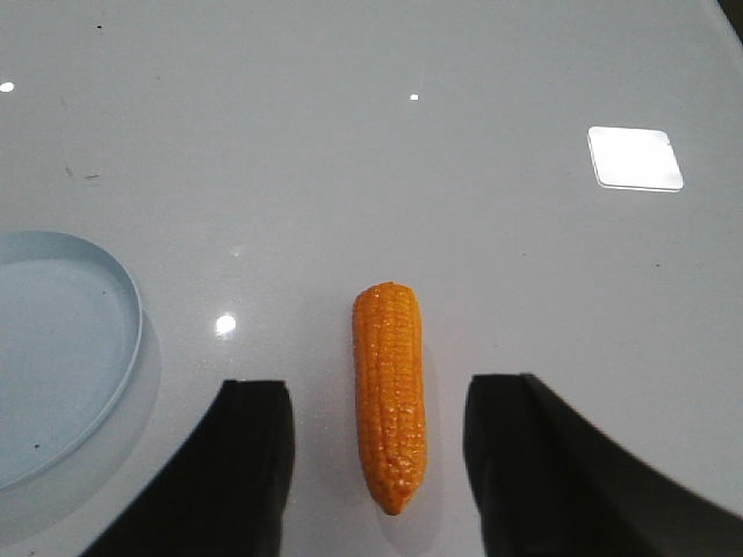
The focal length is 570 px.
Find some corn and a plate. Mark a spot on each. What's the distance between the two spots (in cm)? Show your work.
Corn: at (390, 414), depth ≈ 30.7 cm
Plate: at (71, 308), depth ≈ 39.3 cm
Offset across the image ≈ 22.1 cm
Depth offset = 39.3 − 30.7 = 8.6 cm
Straight-line distance = √(offset across the image² + depth offset²) = √(22.1² + 8.6²) = 23.7 cm
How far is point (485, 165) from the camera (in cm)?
48.9
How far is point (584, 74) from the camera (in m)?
0.57
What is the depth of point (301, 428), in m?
0.35
